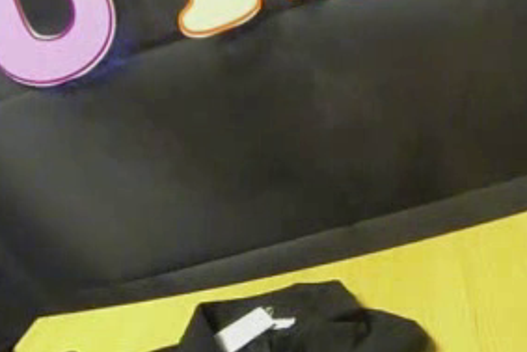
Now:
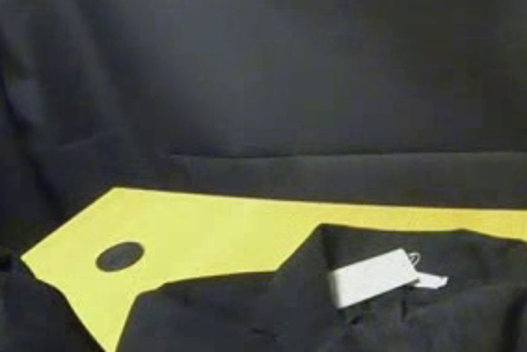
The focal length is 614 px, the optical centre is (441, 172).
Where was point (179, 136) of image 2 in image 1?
[70, 274]
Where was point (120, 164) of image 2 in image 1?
[32, 303]
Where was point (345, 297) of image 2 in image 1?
[230, 346]
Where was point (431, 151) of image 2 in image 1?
[268, 239]
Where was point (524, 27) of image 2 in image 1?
[306, 128]
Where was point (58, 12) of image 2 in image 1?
out of view
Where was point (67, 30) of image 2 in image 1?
out of view
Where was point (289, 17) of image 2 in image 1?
[128, 159]
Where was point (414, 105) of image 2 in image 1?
[243, 206]
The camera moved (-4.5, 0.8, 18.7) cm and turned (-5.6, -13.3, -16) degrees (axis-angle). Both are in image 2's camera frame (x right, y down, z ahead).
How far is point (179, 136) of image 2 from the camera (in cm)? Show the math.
Same point in image 1: (70, 274)
Lens distortion: too large to triangulate
Estimated depth ≈ 79.7 cm
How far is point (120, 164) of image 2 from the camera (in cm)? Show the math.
Same point in image 1: (32, 303)
Lens distortion: too large to triangulate
Estimated depth ≈ 84.7 cm
